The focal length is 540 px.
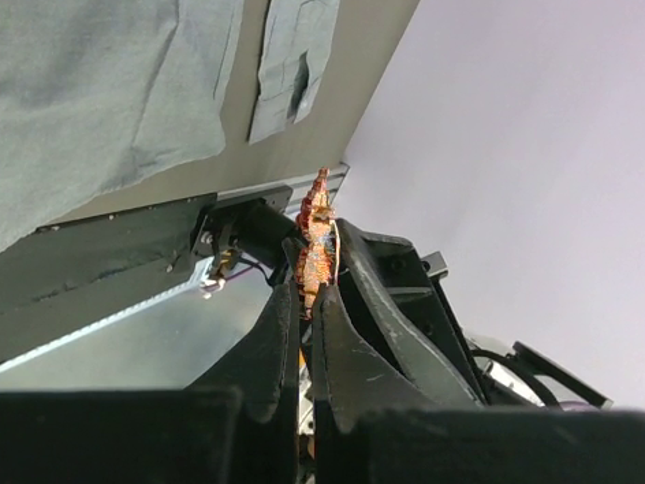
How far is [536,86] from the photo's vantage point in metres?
0.76

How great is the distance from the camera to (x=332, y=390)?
0.08 m

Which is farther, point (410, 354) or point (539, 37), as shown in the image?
point (539, 37)

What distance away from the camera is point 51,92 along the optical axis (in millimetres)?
297

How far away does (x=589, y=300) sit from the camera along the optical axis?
2.601 ft

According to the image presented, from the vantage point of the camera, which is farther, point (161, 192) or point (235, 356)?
point (161, 192)

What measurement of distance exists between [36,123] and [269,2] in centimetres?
22.8

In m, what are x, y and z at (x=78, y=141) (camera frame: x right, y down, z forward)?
(-0.159, -0.065, 0.338)

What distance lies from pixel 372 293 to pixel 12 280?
0.937ft

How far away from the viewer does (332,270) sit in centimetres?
15.2

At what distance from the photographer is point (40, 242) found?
36.2 cm

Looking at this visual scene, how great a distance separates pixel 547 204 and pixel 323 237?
28.37 inches

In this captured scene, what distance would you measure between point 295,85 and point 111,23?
27.5 centimetres

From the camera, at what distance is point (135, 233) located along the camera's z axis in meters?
0.46

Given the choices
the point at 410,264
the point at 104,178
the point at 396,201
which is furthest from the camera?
the point at 396,201

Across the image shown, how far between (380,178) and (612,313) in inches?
15.70

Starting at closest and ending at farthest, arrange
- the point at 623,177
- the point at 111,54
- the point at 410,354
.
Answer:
the point at 410,354 < the point at 111,54 < the point at 623,177

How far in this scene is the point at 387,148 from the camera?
86.7 cm

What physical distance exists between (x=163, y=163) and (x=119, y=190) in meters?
0.04

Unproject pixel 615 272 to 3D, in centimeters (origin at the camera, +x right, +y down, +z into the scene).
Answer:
(41.6, 4.3, 77.1)

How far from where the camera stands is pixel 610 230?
76.3 centimetres

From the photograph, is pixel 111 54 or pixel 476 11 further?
pixel 476 11

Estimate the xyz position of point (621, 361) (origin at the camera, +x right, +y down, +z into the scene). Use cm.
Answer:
(43.4, 17.4, 79.2)
